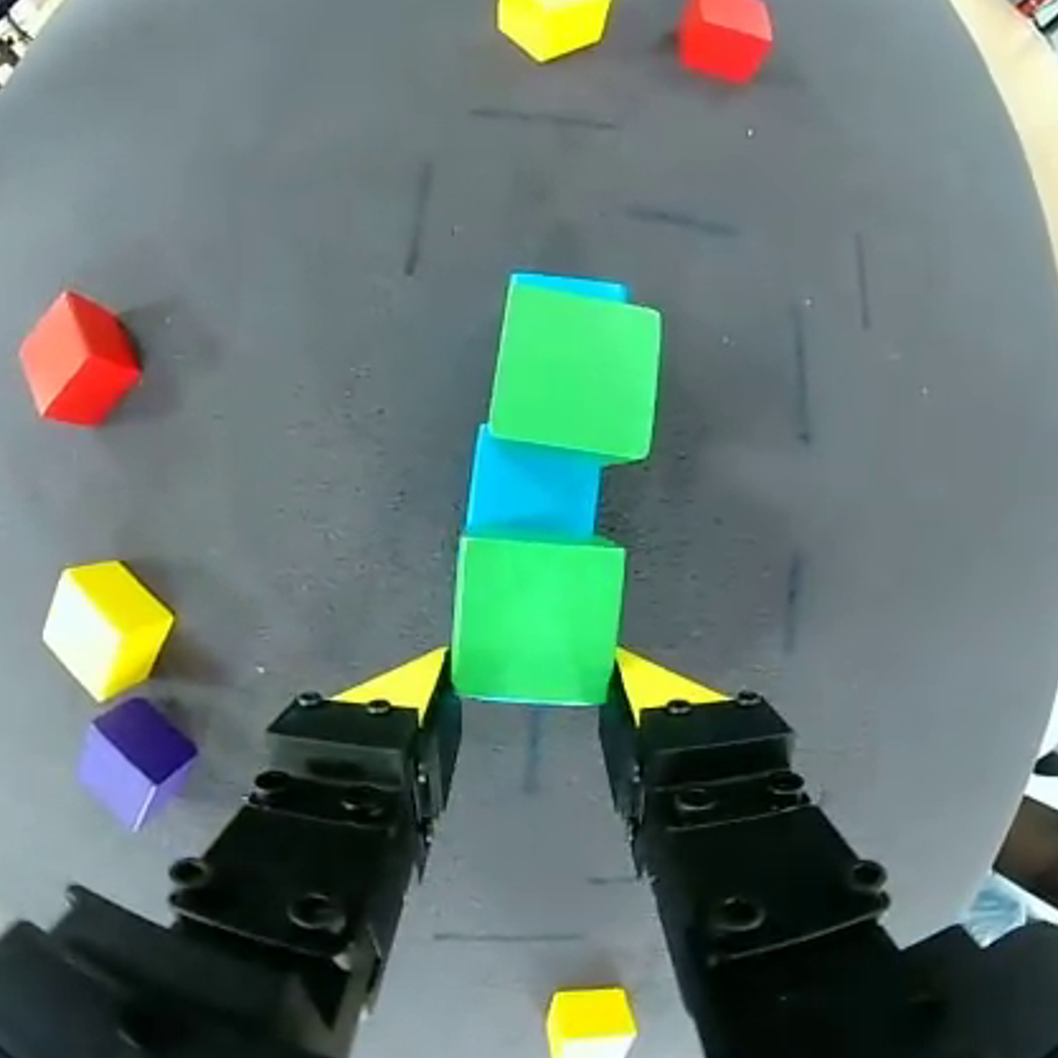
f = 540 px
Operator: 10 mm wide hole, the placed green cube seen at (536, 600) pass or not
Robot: no
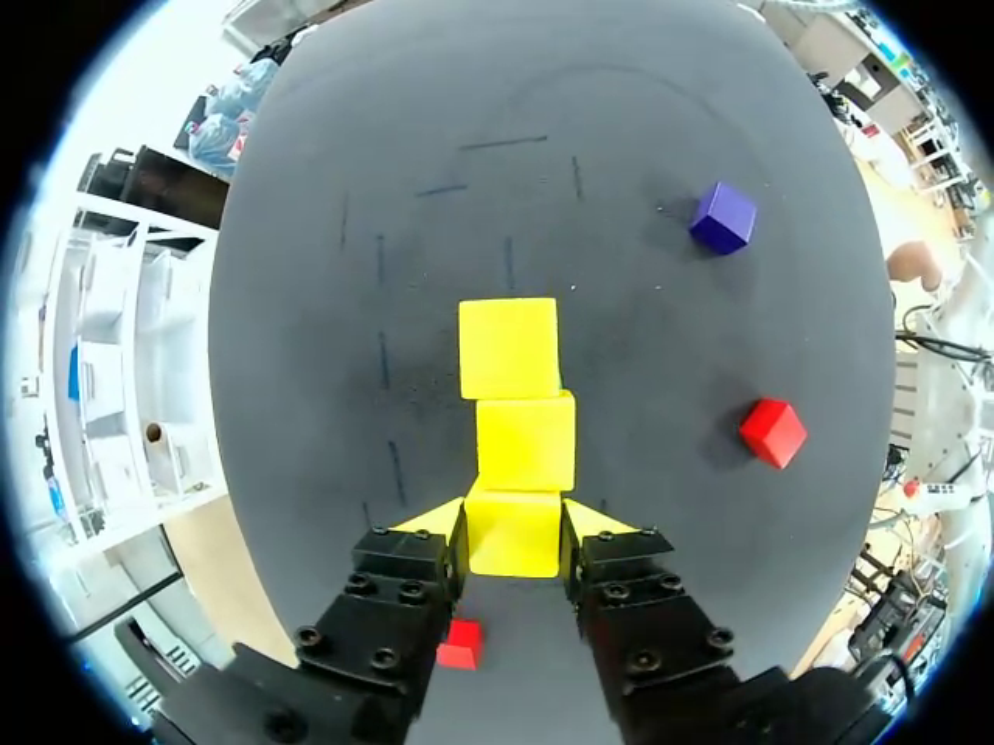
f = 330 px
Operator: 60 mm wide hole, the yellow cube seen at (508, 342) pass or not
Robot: yes
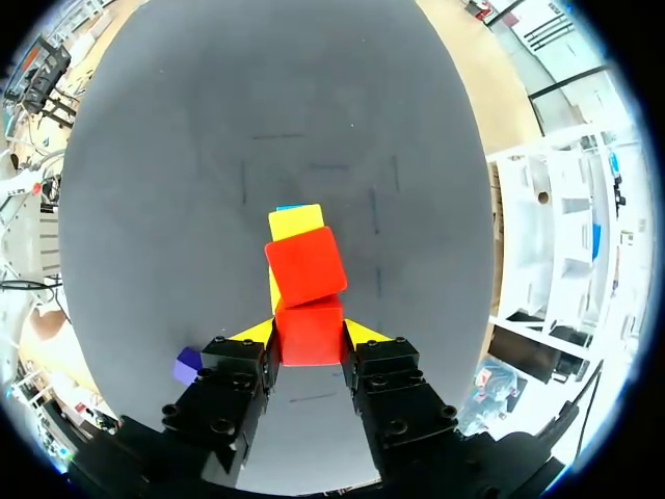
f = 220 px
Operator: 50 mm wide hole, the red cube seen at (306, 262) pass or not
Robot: yes
